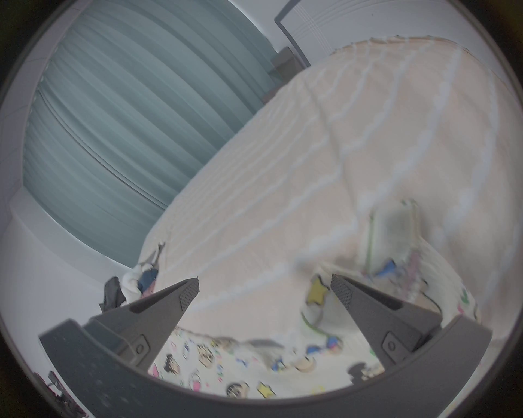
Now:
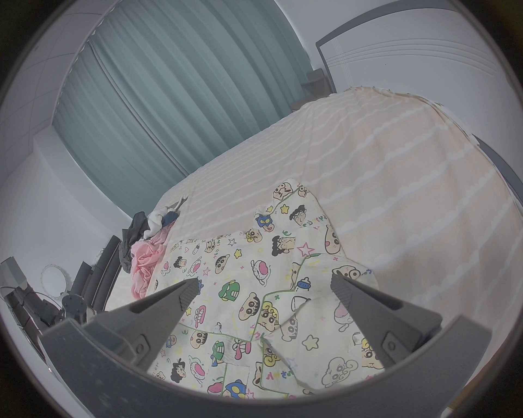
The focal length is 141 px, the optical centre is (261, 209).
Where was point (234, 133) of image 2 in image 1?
[207, 147]
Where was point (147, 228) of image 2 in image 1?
[123, 299]
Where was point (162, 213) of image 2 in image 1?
[136, 275]
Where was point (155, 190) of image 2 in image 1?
[139, 232]
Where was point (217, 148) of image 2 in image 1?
[193, 170]
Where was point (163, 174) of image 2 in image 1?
[141, 213]
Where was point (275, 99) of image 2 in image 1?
[242, 96]
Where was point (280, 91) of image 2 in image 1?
[246, 86]
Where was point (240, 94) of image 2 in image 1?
[201, 100]
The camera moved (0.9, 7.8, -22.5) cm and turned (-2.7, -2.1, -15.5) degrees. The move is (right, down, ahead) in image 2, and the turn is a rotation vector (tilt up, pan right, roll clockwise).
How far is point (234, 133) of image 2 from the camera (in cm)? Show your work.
Match in image 1: (207, 147)
Lens distortion: too large to triangulate
Depth by eye: about 131.5 cm
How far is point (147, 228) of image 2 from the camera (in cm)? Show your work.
Match in image 1: (123, 299)
Lens distortion: too large to triangulate
Depth by eye: about 58.7 cm
